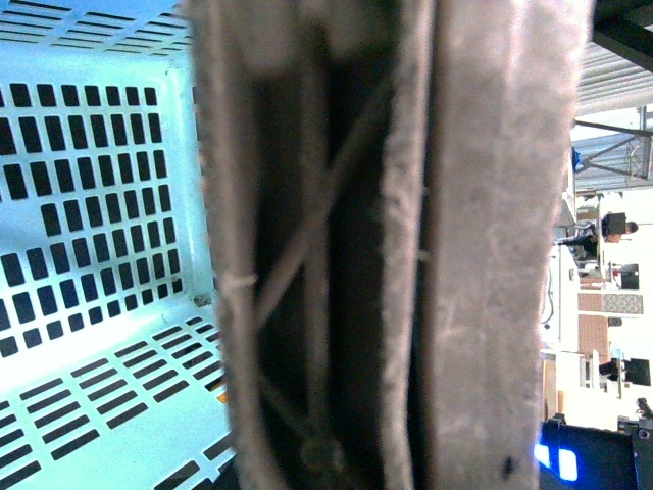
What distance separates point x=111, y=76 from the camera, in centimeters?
27.2 centimeters
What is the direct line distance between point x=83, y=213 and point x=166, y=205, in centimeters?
6.3 centimeters
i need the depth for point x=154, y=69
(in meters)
0.286 meters
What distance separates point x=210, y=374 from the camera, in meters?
0.292 meters
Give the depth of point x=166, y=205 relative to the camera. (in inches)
13.0 inches
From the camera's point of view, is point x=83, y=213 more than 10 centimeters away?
yes
